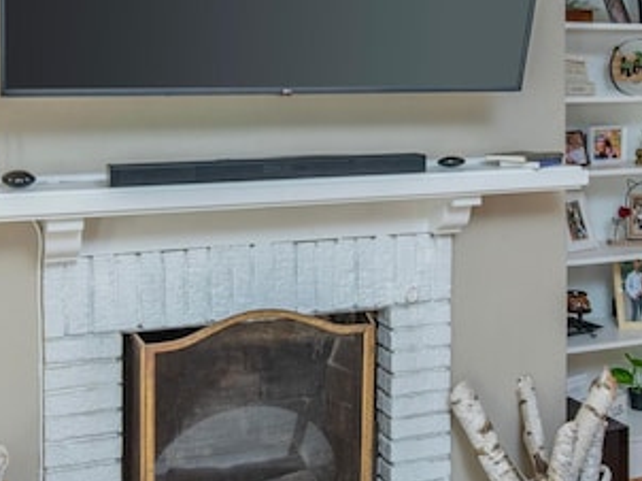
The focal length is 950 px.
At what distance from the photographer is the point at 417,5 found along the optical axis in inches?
94.0

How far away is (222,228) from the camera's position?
2541mm

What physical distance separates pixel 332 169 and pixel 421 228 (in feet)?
1.50

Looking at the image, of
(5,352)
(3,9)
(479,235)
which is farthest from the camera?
(479,235)

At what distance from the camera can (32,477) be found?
2.46 m

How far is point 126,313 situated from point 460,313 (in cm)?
100

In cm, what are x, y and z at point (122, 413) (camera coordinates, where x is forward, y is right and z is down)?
(255, -53, 46)

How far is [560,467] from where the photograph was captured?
2731mm

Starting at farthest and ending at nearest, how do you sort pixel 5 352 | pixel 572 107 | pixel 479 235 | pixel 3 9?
pixel 572 107, pixel 479 235, pixel 5 352, pixel 3 9

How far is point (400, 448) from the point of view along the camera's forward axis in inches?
111

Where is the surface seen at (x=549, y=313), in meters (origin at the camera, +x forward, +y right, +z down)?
(2.98, 0.70, 0.22)

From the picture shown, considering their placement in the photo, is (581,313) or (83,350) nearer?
(83,350)

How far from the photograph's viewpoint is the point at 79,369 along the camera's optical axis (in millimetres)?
2443

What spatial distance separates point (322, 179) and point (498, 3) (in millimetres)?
674

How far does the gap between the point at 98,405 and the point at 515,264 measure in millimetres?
1293

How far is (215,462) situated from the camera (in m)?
2.63

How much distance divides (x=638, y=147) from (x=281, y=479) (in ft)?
6.42

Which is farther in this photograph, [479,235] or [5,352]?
[479,235]

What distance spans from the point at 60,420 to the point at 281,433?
2.00ft

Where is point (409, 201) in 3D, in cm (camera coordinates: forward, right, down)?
(267, 25, -11)

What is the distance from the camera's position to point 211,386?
2.57 meters

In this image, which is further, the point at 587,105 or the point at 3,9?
the point at 587,105

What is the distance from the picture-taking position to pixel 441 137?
2755 millimetres
